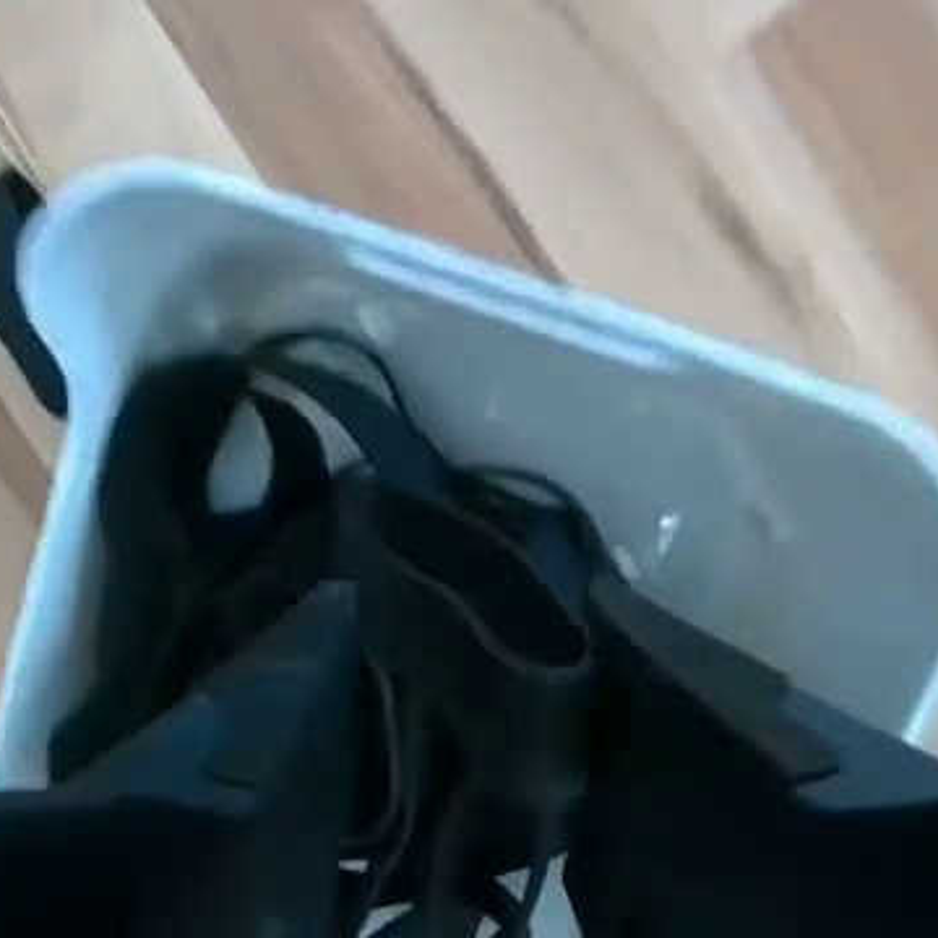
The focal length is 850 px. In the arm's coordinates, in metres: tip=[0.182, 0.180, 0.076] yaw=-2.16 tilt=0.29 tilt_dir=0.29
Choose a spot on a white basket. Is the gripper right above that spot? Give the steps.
White basket: at (603, 412)
Where the gripper would land: (498, 558)
Offset right in the image ≈ 0.016 m
Offset up in the image ≈ 0.018 m
Image right, in the arm's axes = (cos(yaw), sin(yaw)) = (cos(-2.16), sin(-2.16)) = (-0.556, -0.831)
Image up, in the arm's axes = (-sin(yaw), cos(yaw)) = (0.831, -0.556)
Move = offset right × image right + offset up × image up = 0.016 × (-0.556, -0.831) + 0.018 × (0.831, -0.556) = (0.006, -0.023) m
Target = tip + move = (0.182, 0.180) + (0.006, -0.023) = (0.188, 0.157) m
Length of the move = √(0.006² + (-0.023)²) = 0.024 m
Lined up (within 0.02 m)? 0.024 ≥ 0.02, so no
